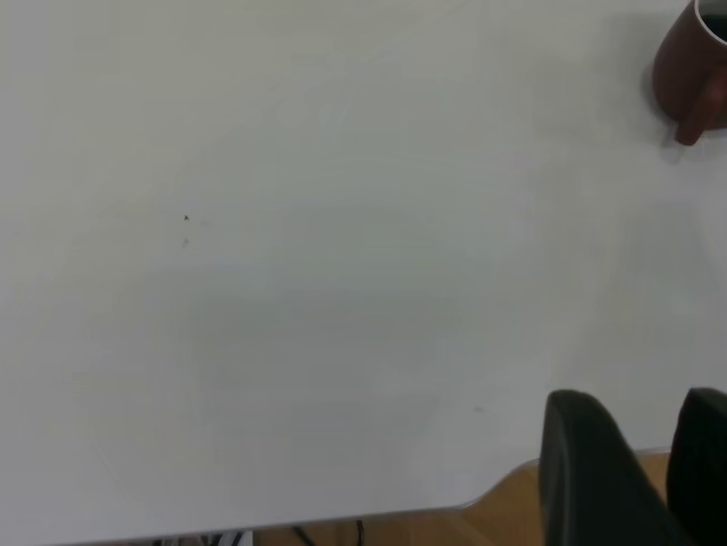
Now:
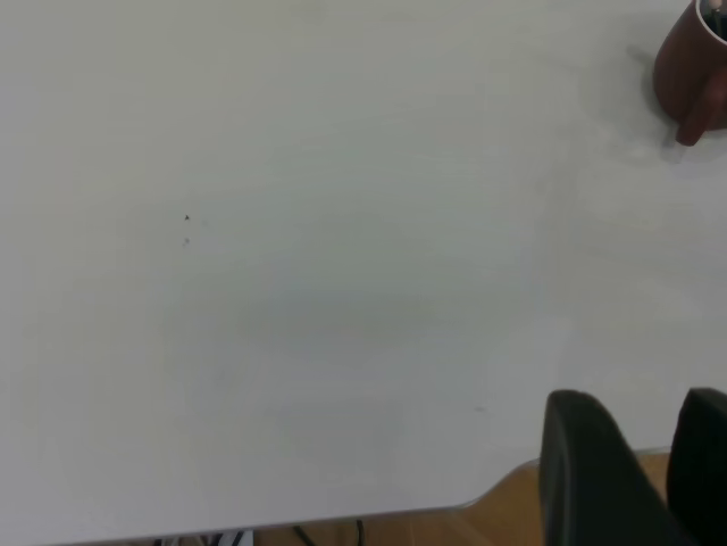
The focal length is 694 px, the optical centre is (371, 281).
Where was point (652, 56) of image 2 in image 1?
[651, 56]
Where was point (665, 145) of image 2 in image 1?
[664, 145]
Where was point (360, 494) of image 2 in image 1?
[360, 494]
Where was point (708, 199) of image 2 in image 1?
[707, 199]
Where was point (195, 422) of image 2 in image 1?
[196, 423]
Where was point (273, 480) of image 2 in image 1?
[273, 481]
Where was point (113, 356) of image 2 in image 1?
[113, 357]
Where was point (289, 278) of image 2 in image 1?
[289, 279]
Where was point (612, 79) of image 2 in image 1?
[612, 79]
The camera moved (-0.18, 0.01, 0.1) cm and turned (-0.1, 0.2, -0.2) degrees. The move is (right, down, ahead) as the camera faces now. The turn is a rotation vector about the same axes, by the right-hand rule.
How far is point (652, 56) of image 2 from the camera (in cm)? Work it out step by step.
Same point in image 1: (651, 56)
Lens distortion: small
Without the rotation = (651, 56) rotated by (0.1, -0.2, 0.2) degrees = (649, 56)
Shift in x = 649 - 652 = -3 px, too small to triangulate
Estimated depth: about 61.2 cm
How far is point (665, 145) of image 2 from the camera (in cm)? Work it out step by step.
Same point in image 1: (664, 145)
Lens distortion: small
Without the rotation = (664, 145) rotated by (0.1, -0.2, 0.2) degrees = (662, 145)
Shift in x = 662 - 665 = -3 px, too small to triangulate
Estimated depth: about 57.1 cm
